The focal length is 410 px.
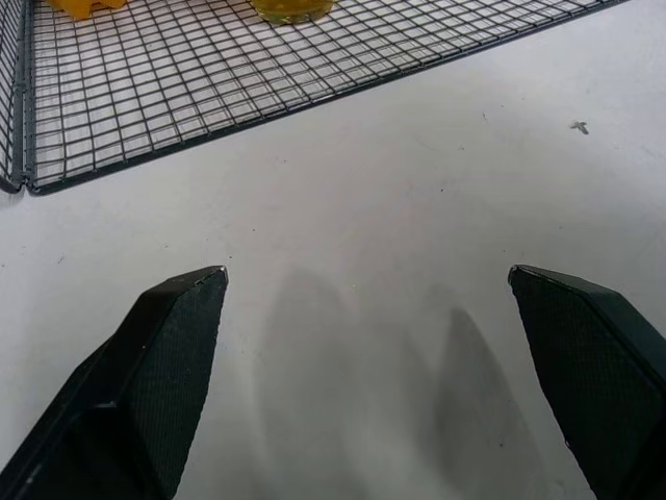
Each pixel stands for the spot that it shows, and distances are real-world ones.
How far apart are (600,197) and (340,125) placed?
0.105m

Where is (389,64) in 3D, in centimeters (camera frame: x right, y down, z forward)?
(2.9, -9.8, 21.2)

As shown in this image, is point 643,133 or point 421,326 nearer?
point 421,326

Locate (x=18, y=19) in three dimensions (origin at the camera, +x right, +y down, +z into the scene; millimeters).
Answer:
(-214, -158, 274)

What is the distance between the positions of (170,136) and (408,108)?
0.356 ft

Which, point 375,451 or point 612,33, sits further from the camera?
point 612,33

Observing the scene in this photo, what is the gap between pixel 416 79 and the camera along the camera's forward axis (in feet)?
0.656

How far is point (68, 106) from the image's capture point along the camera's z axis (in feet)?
0.682

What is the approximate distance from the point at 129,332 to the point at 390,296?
0.075m

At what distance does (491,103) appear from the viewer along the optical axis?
0.598 ft

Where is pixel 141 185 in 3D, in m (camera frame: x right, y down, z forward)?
(-0.077, -0.026, 0.163)

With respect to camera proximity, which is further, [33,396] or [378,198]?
[378,198]

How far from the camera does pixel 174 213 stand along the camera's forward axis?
0.152 metres

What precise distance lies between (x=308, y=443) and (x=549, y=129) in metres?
0.154

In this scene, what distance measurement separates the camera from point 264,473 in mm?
94

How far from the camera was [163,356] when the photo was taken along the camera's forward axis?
0.069m

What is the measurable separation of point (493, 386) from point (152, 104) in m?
0.197

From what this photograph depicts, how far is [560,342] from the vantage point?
0.080 meters

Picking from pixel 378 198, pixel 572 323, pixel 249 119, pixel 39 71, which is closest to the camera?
pixel 572 323

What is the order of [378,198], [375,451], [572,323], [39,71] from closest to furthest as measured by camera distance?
[572,323], [375,451], [378,198], [39,71]

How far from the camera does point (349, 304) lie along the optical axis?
4.81 inches

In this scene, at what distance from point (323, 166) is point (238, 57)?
0.112 m

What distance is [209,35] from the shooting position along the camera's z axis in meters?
0.250
